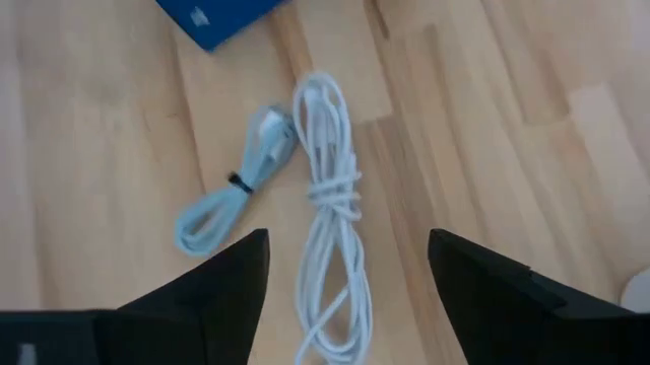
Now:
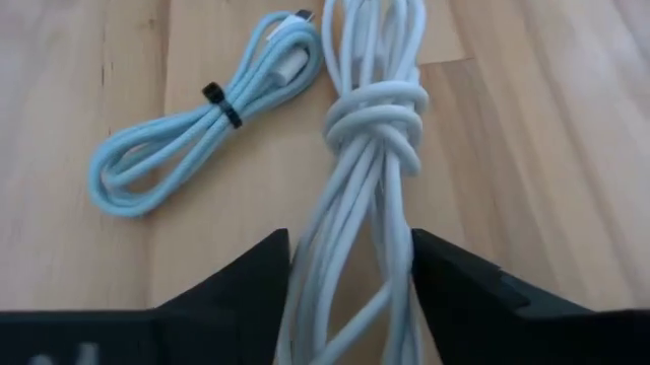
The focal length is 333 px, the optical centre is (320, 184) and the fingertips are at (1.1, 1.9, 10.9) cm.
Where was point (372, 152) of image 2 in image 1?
[330, 216]
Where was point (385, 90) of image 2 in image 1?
[330, 185]
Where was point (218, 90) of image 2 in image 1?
[237, 178]
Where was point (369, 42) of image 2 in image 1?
[322, 135]
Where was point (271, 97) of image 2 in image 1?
[269, 171]
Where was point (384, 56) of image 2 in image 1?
[332, 144]
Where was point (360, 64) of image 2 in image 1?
[319, 152]
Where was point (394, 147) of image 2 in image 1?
[342, 216]
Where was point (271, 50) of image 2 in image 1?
[263, 145]
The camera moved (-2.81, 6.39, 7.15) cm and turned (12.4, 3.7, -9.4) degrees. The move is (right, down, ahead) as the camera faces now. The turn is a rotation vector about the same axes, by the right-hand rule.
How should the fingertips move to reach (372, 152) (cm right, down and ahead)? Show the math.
Match in image 1: (330, 216)
Lens distortion: small
Corrected for the turn = (330, 216) rotated by (-12.4, -3.7, 9.4) degrees = (297, 291)
Parallax in y = 291 − 152 = 139 px
Pixels from centre = 291 − 184 = 107 px
Depth = (focal length × move down − pixels from centre × move ahead) ÷ parallax = (333 × 6.39 − 107 × 7.15) ÷ 139 = (2127.87 − 765.05) ÷ 139 = 1362.82 ÷ 139 = 9.8 cm
Right of the camera = (x − centre x) × depth ÷ focal length = (372 − 320) × 9.8 ÷ 333 = 1.5 cm
Down from the camera = (y − centre y) × depth ÷ focal length = (152 − 184) × 9.8 ÷ 333 = -0.9 cm
Offset = (right, down, depth) − fingertips = (1.5, -0.9, 9.8) − (1.1, 1.9, 10.9) = (0.4, -2.8, -1.1) cm
Is that point where the fingertips would close? no
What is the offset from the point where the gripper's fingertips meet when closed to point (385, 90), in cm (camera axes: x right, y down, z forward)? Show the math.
Match in image 1: (330, 185)
Lens distortion: small
Corrected for the turn = (330, 185) rotated by (-12.4, -3.7, 9.4) degrees = (302, 258)
Parallax in y = 258 − 90 = 168 px
Pixels from centre = 258 − 184 = 74 px
Depth = (focal length × move down − pixels from centre × move ahead) ÷ parallax = (333 × 6.39 − 74 × 7.15) ÷ 168 = (2127.87 − 529.1) ÷ 168 = 1598.77 ÷ 168 = 9.5 cm
Right of the camera = (x − centre x) × depth ÷ focal length = (385 − 320) × 9.5 ÷ 333 = 1.9 cm
Down from the camera = (y − centre y) × depth ÷ focal length = (90 − 184) × 9.5 ÷ 333 = -2.7 cm
Offset = (right, down, depth) − fingertips = (1.9, -2.7, 9.5) − (1.1, 1.9, 10.9) = (0.8, -4.6, -1.4) cm
Is that point where the fingertips would close? no
